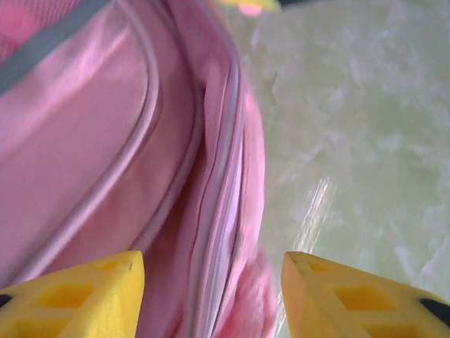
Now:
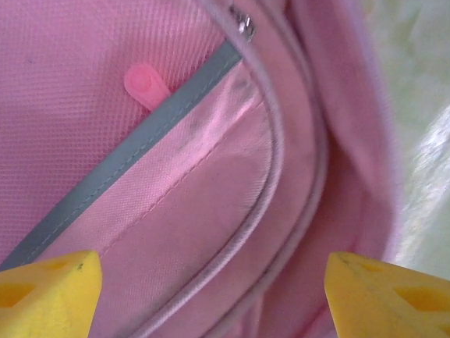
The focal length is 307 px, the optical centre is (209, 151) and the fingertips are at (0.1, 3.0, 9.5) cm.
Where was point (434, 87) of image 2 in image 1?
[292, 130]
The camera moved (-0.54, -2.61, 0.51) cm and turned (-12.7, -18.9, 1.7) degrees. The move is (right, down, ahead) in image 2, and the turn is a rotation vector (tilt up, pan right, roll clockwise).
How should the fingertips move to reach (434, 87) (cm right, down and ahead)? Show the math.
Match in image 1: (292, 130)
Lens distortion: small
Corrected for the turn = (292, 130) rotated by (12.7, 18.9, -1.7) degrees = (422, 44)
Parallax in y = 44 - 87 = -43 px
Pixels from centre = 44 - 151 = -107 px
Depth = (focal length · move down - pixels from centre · move ahead) / parallax = (307 · (-2.61) - (-107) · 0.51) / (-43) = (-801.27 - (-54.57)) / (-43) = -746.7 / (-43) = 17.4 cm
Right of the camera ≈ 13.0 cm
Down from the camera ≈ -3.7 cm
From the fingertips = (right, down, depth) - fingertips = (13.0, -3.7, 17.4) - (0.1, 3.0, 9.5) = (12.9, -6.7, 7.9) cm
Between the fingers? no
